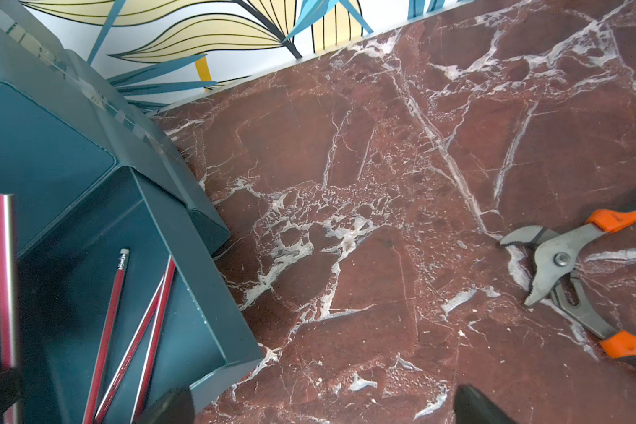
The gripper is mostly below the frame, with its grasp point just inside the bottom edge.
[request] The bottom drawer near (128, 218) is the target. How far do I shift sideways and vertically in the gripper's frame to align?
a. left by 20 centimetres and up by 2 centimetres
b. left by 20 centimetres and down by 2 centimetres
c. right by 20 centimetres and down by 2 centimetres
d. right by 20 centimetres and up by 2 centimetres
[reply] b
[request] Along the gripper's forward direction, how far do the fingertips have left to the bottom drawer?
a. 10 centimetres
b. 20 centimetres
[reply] b
